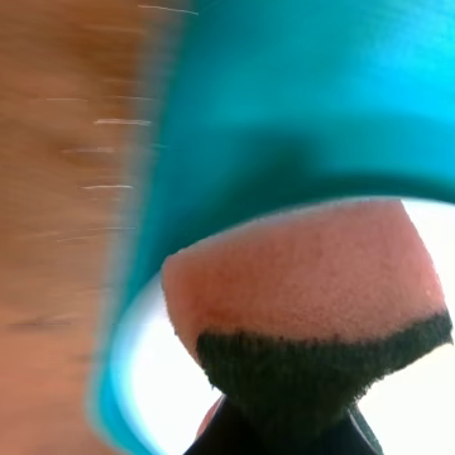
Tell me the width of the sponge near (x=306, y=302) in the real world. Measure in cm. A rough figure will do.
Around 5 centimetres.

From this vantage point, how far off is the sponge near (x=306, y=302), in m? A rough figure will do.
Around 0.07 metres.

